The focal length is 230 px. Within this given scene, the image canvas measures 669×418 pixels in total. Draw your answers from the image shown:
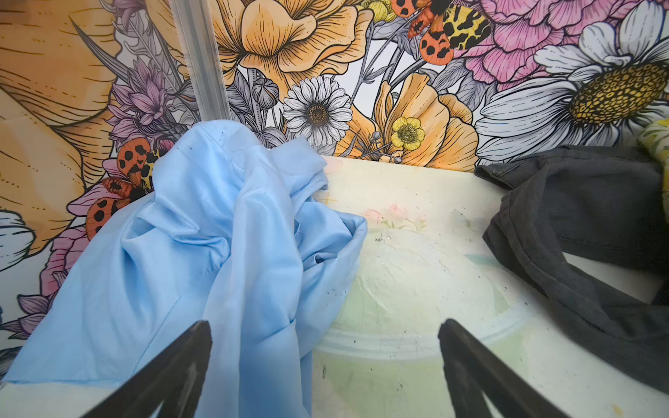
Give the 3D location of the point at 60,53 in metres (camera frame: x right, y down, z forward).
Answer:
(-0.252, -0.131, 0.222)

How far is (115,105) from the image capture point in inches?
10.95

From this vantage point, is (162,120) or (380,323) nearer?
(380,323)

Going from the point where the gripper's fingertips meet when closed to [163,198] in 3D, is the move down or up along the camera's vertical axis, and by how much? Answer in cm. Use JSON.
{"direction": "up", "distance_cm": 5.3}

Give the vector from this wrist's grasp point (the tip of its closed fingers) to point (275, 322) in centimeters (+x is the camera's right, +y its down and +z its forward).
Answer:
(-3.0, 1.8, 4.8)

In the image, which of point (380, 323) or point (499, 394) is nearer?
point (499, 394)

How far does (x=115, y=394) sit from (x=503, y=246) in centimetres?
32.4

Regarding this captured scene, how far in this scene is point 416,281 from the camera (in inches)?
9.68

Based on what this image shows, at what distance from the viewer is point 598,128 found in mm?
370

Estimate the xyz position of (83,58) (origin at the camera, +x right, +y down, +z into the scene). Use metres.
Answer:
(-0.250, -0.137, 0.240)

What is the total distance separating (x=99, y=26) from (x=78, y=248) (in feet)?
0.743

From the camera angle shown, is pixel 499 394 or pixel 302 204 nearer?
pixel 499 394

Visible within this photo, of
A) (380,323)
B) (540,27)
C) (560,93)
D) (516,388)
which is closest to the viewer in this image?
(516,388)

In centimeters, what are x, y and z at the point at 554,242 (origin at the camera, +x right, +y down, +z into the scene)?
(21.6, 3.6, 22.2)

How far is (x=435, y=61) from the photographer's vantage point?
359 millimetres

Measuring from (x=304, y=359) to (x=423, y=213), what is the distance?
0.756ft

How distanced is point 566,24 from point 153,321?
1.763 ft

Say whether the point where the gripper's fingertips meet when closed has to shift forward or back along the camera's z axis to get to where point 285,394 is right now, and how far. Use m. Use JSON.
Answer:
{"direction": "forward", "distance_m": 0.030}

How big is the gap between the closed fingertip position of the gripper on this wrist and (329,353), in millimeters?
120

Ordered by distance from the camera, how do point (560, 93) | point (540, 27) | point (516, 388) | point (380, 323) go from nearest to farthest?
point (516, 388) < point (380, 323) < point (540, 27) < point (560, 93)

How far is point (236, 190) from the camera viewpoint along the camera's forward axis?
0.652 ft

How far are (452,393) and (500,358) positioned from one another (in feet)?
0.508

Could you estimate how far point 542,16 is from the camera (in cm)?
31.0

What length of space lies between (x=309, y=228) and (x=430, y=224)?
0.180 m

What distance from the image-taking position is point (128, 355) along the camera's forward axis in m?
0.139

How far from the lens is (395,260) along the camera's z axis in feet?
0.871

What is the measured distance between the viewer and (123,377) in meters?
0.147
